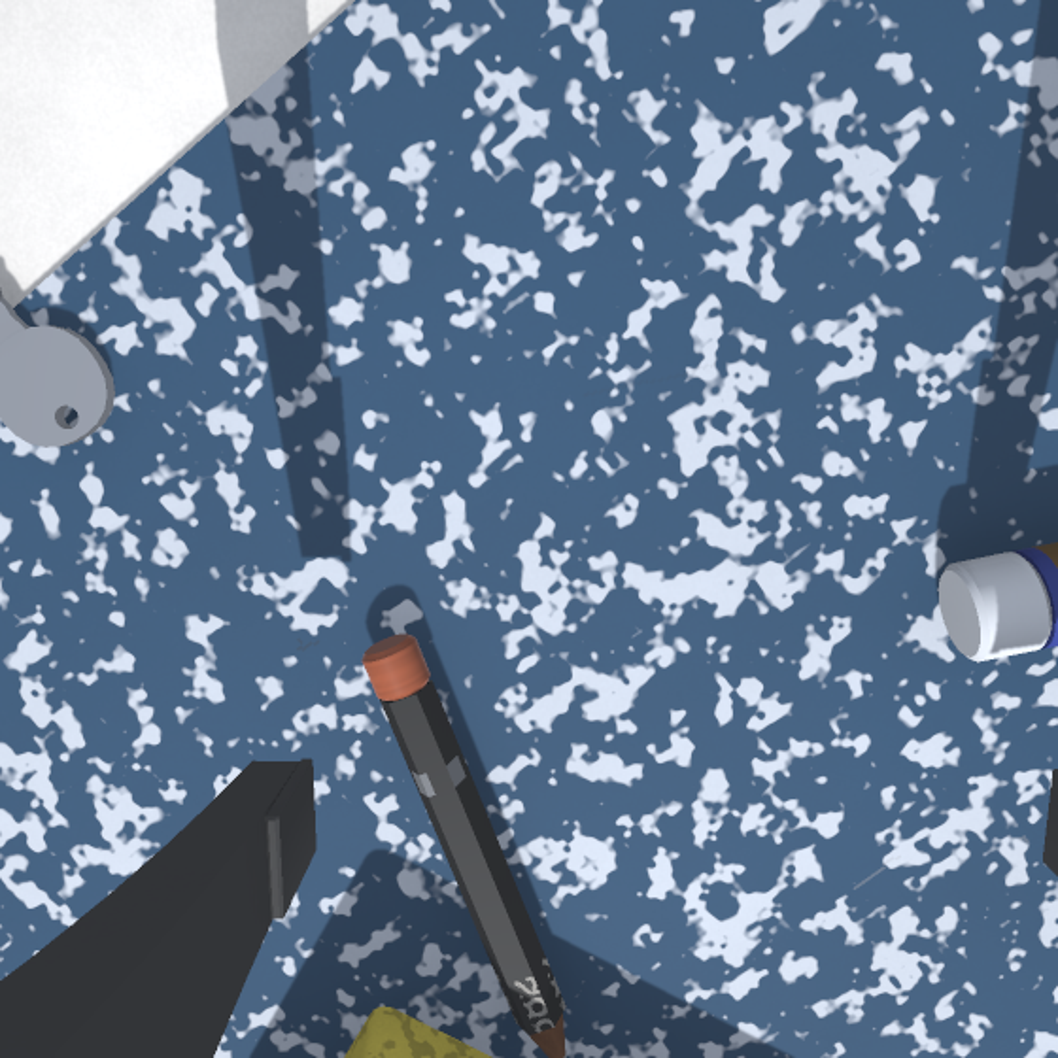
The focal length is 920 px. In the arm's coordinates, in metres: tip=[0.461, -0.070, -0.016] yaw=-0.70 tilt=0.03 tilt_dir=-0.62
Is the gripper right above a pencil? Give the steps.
Pencil: at (467, 837)
Where the gripper would land: (644, 712)
Gap right in the picture ~ -0.033 m
Gap up in the picture ~ -0.020 m
Picture right, in the arm's axes = (cos(yaw), sin(yaw)) = (cos(-0.70), sin(-0.70)) = (0.765, -0.644)
Picture up, in the arm's axes = (-sin(yaw), cos(yaw)) = (0.644, 0.765)
Move = gap right * picture right + gap up * picture up = -0.033 * (0.765, -0.644) + (-0.020) * (0.644, 0.765) = (-0.038, 0.006) m
New position = tip + move = (0.461, -0.070) + (-0.038, 0.006) = (0.423, -0.064) m
Length of the move = sqrt((-0.038)**2 + 0.006**2) = 0.038 m
Lined up (within 0.02 m)? 0.038 >= 0.02, so no
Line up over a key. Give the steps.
Key: at (50, 382)
Where the gripper would land: (644, 712)
Gap right in the picture ~ -0.103 m
Gap up in the picture ~ 0.060 m
Picture right, in the arm's axes = (cos(yaw), sin(yaw)) = (cos(-0.70), sin(-0.70)) = (0.765, -0.644)
Picture up, in the arm's axes = (-sin(yaw), cos(yaw)) = (0.644, 0.765)
Move = gap right * picture right + gap up * picture up = -0.103 * (0.765, -0.644) + 0.060 * (0.644, 0.765) = (-0.040, 0.112) m
New position = tip + move = (0.461, -0.070) + (-0.040, 0.112) = (0.421, 0.042) m
Length of the move = sqrt((-0.040)**2 + 0.112**2) = 0.119 m
Lined up before the move (within 0.02 m)? 0.119 >= 0.02, so no
